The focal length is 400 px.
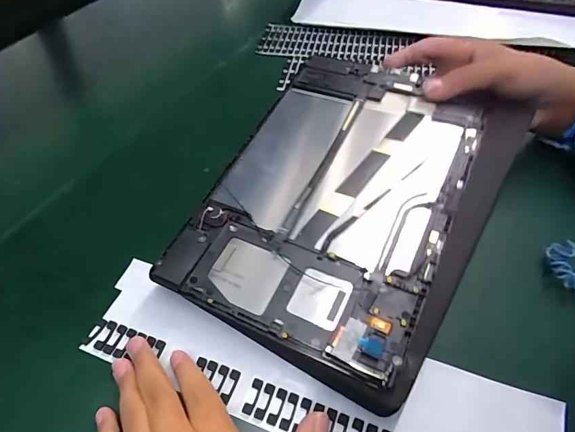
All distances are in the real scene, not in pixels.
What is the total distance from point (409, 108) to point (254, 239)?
6.39 inches

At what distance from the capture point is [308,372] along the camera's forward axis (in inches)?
8.67

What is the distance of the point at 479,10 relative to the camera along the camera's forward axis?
511 millimetres

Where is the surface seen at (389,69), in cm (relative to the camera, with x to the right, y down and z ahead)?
(7.9, -11.6, 34.6)

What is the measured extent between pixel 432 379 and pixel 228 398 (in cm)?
11.5

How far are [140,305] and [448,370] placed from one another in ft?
0.607

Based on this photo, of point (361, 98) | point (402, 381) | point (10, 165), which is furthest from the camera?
point (10, 165)

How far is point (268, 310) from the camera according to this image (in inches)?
8.59

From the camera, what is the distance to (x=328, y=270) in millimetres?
236

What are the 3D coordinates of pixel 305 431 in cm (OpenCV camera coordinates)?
(0.8, 10.5, 18.7)

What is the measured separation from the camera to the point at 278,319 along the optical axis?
215 mm

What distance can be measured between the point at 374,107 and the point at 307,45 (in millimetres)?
194

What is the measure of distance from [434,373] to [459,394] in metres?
0.016

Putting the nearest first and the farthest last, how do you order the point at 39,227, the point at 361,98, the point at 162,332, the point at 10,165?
the point at 162,332, the point at 39,227, the point at 361,98, the point at 10,165

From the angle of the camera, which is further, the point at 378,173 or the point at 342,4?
the point at 342,4

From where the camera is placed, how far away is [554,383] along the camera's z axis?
22.7 centimetres

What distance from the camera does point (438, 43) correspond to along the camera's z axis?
1.134ft

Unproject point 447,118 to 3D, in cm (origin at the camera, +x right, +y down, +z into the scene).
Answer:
(11.2, -6.8, 30.9)

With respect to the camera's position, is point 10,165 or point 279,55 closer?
point 279,55

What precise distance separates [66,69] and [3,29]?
4.72 inches

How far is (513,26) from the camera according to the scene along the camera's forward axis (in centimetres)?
51.4

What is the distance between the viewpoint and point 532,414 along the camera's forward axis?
0.705 ft

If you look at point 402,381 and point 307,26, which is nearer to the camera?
point 402,381
